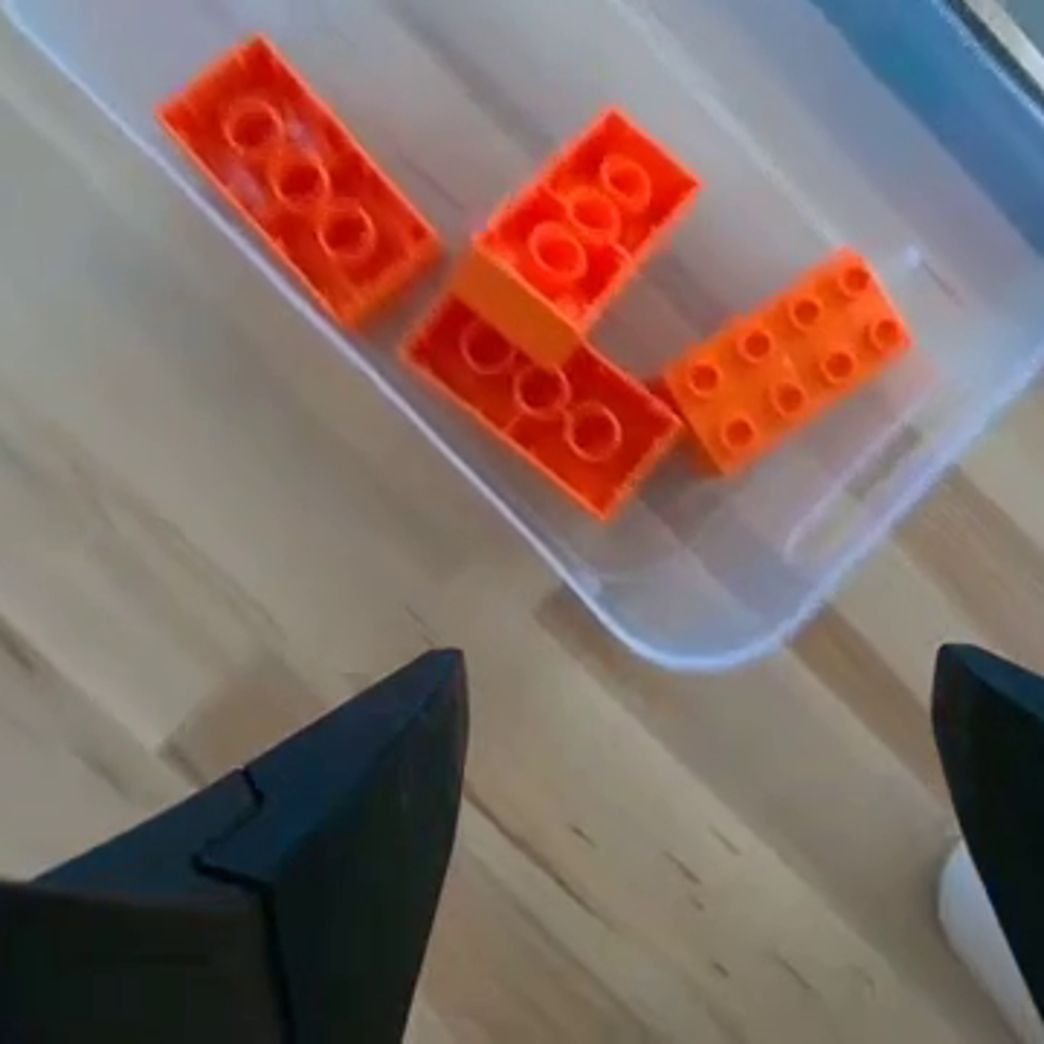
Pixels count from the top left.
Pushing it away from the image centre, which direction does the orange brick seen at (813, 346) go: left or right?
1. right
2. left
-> 1
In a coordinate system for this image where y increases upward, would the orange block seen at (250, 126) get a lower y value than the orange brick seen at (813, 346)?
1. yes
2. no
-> 2
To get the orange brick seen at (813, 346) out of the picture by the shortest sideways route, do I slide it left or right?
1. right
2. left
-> 1
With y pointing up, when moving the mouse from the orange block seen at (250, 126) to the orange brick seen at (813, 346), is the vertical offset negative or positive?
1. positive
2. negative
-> 2
